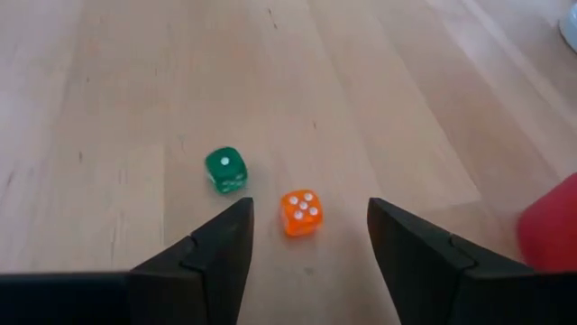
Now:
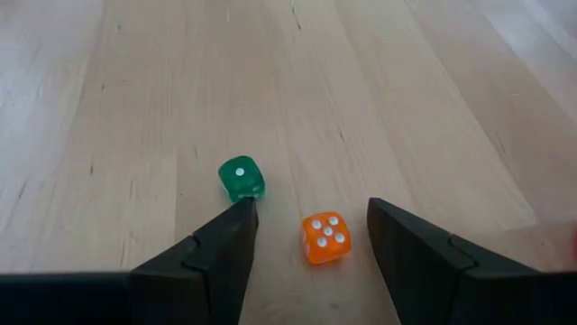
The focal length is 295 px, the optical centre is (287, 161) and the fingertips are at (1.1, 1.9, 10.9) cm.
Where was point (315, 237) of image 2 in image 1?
[293, 212]
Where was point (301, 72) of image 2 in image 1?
[279, 70]
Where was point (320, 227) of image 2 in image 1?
[296, 203]
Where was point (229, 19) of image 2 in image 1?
[212, 22]
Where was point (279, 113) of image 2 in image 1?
[260, 109]
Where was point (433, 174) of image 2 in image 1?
[394, 162]
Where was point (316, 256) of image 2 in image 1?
[293, 228]
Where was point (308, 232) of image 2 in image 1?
[286, 208]
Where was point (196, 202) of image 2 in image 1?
[183, 190]
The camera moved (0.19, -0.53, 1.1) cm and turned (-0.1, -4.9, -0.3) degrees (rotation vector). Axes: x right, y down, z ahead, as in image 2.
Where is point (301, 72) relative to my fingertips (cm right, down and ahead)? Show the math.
Same point in image 1: (279, 70)
Lens distortion: small
Without the rotation = (279, 70) rotated by (0.1, 4.9, 0.3) degrees = (305, 69)
Parallax in x = 305 - 301 = 4 px, too small to triangulate
Depth ≈ 14.1 cm
Right of the camera = (x - centre x) * depth / focal length = (301 - 287) * 14.1 / 295 = 0.7 cm
Down from the camera = (y - centre y) * depth / focal length = (72 - 161) * 14.1 / 295 = -4.3 cm
Offset = (right, down, depth) - fingertips = (0.7, -4.3, 14.1) - (1.1, 1.9, 10.9) = (-0.4, -6.2, 3.2) cm
Between the fingers? no
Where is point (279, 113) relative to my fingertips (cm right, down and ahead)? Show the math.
Same point in image 1: (260, 109)
Lens distortion: small
Without the rotation = (260, 109) rotated by (0.1, 4.9, 0.3) degrees = (286, 109)
Parallax in x = 286 - 279 = 7 px, too small to triangulate
Depth ≈ 12.9 cm
Right of the camera = (x - centre x) * depth / focal length = (279 - 287) * 12.9 / 295 = -0.3 cm
Down from the camera = (y - centre y) * depth / focal length = (113 - 161) * 12.9 / 295 = -2.1 cm
Offset = (right, down, depth) - fingertips = (-0.3, -2.1, 12.9) - (1.1, 1.9, 10.9) = (-1.4, -4.0, 2.0) cm
Between the fingers? no
